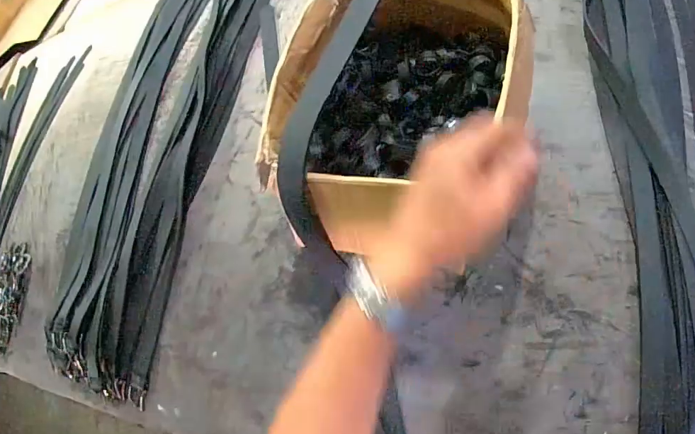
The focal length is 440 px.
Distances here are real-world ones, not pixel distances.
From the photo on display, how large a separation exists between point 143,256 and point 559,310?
73.4cm

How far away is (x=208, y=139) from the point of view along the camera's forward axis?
2.730 feet

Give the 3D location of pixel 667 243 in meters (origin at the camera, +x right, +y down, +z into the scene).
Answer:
(0.449, 0.022, 0.497)

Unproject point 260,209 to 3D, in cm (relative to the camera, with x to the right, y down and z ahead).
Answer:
(-15.3, -1.6, 75.7)

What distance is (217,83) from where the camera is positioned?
0.874m

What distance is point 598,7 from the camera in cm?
65.1

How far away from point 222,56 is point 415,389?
2.558 feet

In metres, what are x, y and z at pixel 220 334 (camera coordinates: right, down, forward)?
(-0.226, 0.192, 0.714)

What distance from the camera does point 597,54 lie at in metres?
0.633

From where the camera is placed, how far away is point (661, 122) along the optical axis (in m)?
0.563

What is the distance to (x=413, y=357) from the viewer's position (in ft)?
1.896

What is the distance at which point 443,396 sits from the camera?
549 mm

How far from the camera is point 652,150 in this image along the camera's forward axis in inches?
21.76

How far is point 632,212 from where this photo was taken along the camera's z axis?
53.8cm
